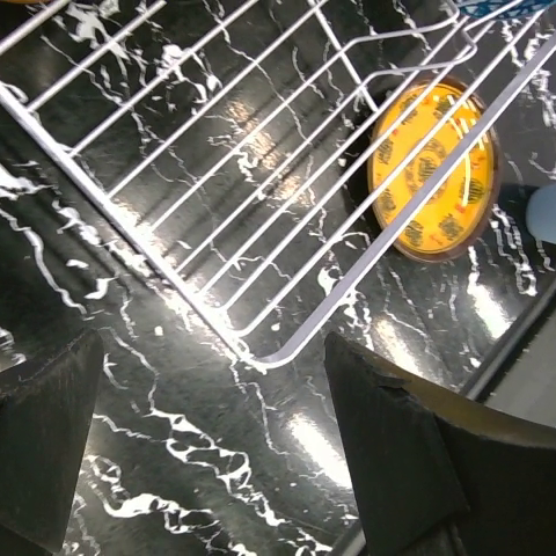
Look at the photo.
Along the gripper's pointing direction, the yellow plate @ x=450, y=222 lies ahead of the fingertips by 21.6 cm.
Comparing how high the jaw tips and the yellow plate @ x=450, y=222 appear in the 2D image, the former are lower.
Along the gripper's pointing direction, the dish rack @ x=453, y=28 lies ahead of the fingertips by 32.5 cm.
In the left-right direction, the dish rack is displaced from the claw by 19.4 cm right.
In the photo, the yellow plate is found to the right of the gripper.
